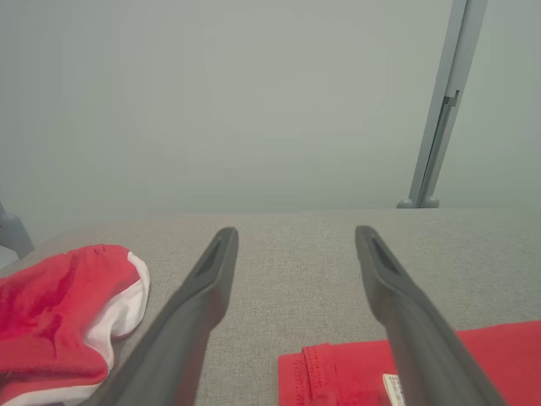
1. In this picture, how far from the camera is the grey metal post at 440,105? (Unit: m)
around 0.624 m
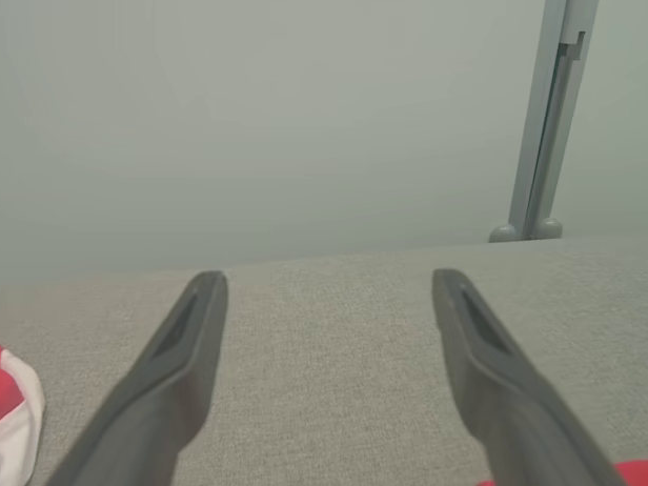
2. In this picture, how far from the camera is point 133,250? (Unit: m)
around 0.689 m
